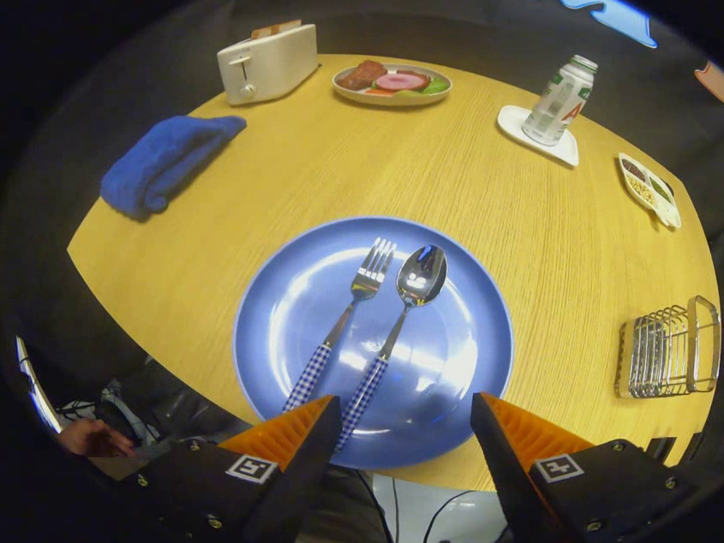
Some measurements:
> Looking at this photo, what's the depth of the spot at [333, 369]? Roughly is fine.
Estimated at 204 mm.
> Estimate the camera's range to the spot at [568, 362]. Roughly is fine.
Somewhere near 196 mm.
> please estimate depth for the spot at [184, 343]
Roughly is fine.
I'd estimate 232 mm.
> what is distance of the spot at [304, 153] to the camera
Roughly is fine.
About 320 mm.
